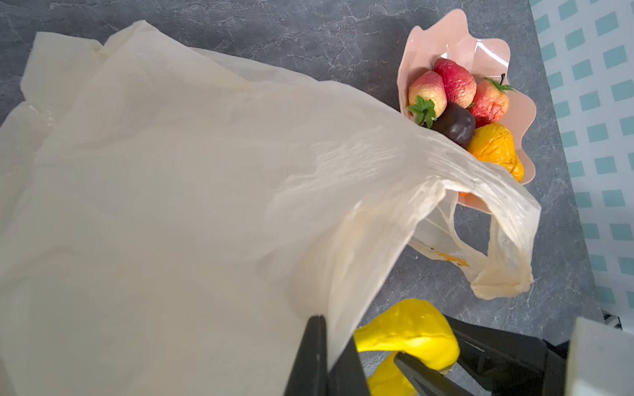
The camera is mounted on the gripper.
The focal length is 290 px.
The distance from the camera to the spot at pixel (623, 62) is 494 millimeters.
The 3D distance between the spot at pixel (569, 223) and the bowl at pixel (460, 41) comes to 412 millimeters.
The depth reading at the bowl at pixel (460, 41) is 390 millimeters.
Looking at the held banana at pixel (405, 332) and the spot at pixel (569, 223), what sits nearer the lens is the held banana at pixel (405, 332).
